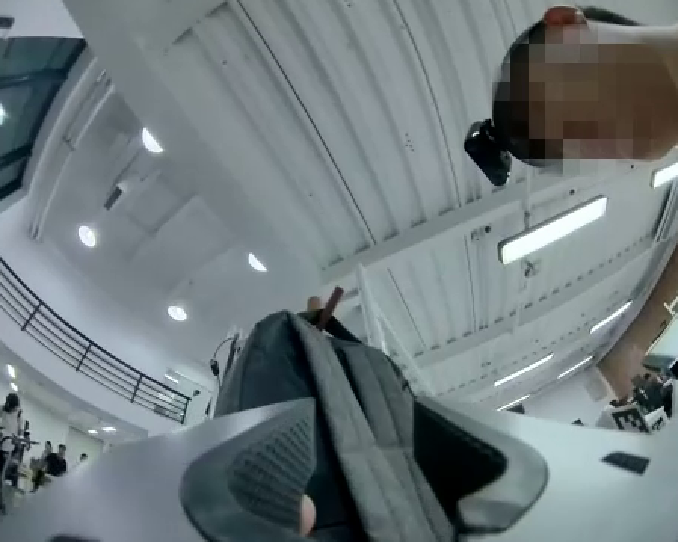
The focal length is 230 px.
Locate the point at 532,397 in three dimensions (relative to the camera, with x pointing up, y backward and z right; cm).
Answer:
(-266.0, -339.7, 408.4)

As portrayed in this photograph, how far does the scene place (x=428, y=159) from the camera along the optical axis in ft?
4.414

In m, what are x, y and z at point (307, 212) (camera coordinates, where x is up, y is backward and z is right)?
(0.395, -1.522, -0.214)

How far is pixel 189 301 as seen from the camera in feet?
7.628

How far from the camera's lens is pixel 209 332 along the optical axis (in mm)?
2679

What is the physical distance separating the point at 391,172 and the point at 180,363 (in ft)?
12.836

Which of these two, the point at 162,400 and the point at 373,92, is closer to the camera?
the point at 373,92

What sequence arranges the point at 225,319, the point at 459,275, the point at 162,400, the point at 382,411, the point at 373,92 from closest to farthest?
the point at 382,411, the point at 373,92, the point at 459,275, the point at 225,319, the point at 162,400

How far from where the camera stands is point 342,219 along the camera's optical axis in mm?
1581

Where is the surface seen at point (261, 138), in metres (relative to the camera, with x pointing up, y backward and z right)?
(0.765, -1.218, -0.450)

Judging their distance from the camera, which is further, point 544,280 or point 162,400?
point 162,400

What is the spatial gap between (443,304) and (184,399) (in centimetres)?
461.8

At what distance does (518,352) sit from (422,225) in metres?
3.116

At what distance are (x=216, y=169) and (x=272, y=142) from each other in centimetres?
35.5

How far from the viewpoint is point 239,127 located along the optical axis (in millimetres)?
1160

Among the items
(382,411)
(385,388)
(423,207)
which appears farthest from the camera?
(423,207)

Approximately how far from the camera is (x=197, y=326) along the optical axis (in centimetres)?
259.0

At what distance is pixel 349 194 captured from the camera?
4.827ft

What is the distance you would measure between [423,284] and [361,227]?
2.729 ft

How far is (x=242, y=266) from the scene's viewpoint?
6.840 feet

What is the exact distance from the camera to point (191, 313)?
2.439 metres

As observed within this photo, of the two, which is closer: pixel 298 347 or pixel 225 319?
pixel 298 347

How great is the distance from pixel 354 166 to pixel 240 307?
6.176 feet
